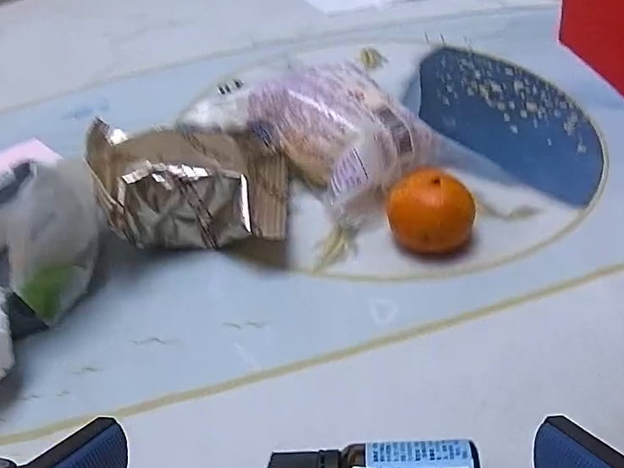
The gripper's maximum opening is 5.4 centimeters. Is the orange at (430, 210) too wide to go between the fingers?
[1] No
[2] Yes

1

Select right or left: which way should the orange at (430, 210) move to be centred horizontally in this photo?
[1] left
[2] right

1

